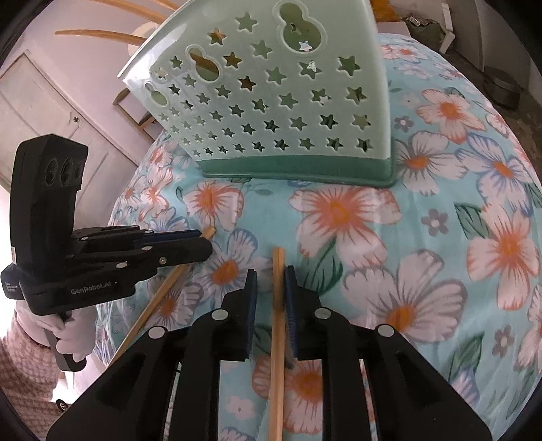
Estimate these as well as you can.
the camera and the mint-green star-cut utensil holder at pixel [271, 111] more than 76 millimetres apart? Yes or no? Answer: Yes.
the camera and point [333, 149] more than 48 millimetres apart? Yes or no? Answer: Yes.
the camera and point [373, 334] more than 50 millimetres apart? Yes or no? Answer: Yes.
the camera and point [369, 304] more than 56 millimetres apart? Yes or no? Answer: Yes.
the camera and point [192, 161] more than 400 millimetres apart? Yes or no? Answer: No.
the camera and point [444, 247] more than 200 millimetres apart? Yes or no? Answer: No.
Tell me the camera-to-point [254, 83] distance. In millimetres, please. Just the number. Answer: 94
